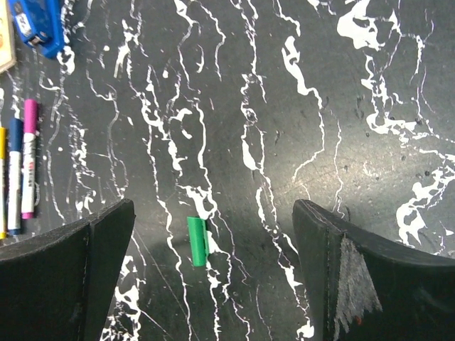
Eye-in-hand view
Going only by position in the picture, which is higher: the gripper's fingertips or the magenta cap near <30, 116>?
the magenta cap near <30, 116>
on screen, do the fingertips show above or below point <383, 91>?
below
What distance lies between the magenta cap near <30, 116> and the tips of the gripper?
30.2 centimetres
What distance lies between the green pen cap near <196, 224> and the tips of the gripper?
9.2 centimetres
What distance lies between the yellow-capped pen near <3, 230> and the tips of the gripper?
32.5 centimetres
